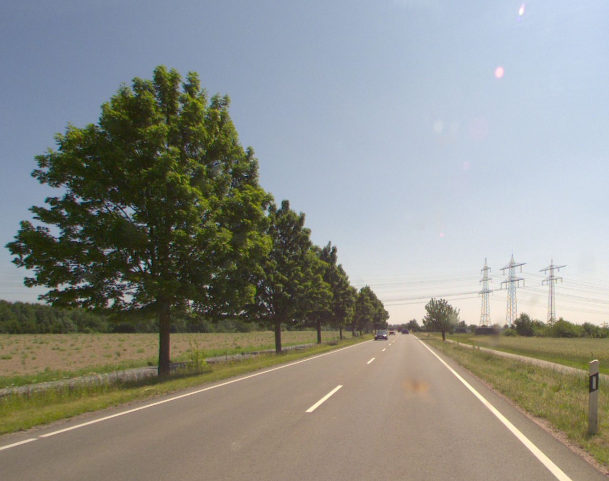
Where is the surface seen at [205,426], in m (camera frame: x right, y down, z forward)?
(-1.57, 2.97, 7.35)

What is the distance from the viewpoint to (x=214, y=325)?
742 inches

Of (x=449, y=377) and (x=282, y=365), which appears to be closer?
(x=449, y=377)

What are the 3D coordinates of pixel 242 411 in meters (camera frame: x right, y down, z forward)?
(-1.18, 3.26, 8.68)

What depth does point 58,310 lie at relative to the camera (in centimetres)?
1814

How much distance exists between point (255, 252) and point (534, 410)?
41.7 feet

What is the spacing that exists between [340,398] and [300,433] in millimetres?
3357

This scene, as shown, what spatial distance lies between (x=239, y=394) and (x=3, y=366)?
26.7m

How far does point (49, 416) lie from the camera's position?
899 cm

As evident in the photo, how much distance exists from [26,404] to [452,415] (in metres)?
9.14

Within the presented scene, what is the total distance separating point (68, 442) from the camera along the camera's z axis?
6698 millimetres

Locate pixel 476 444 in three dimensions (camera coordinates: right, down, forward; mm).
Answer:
(2192, 2573, 5105)

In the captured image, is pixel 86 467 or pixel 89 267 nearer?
pixel 86 467

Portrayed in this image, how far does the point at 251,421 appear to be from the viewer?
7624 millimetres

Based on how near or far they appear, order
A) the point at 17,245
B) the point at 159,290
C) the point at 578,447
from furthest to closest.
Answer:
the point at 17,245
the point at 159,290
the point at 578,447

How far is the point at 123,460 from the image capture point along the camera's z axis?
556 cm

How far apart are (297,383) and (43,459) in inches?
301

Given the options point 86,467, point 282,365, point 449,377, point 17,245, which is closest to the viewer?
point 86,467

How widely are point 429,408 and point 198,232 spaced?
9.97 meters

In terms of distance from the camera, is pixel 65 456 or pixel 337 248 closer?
pixel 65 456

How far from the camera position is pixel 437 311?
212 feet

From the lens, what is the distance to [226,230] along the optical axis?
55.3 feet

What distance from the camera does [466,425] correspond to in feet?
20.5
